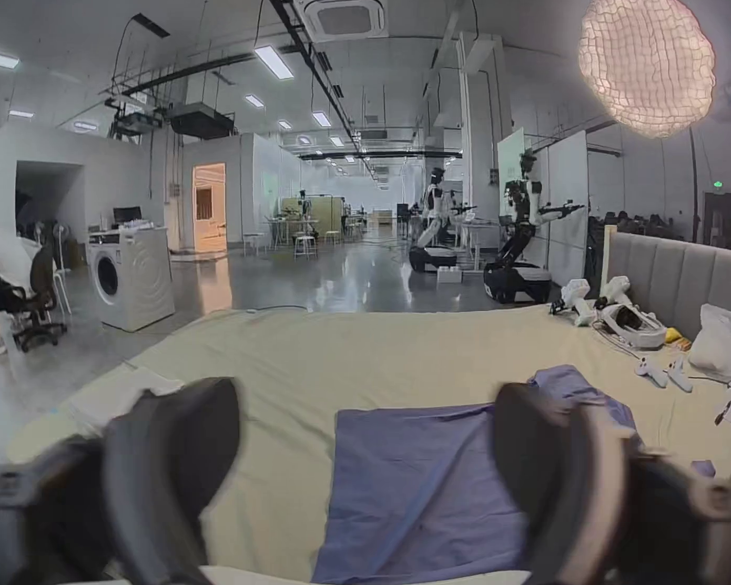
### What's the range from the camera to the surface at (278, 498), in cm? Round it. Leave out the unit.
40

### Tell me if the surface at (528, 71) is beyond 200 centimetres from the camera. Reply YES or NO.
YES

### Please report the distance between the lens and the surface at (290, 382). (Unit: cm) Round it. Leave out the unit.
76

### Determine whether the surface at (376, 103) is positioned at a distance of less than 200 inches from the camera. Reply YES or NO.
NO

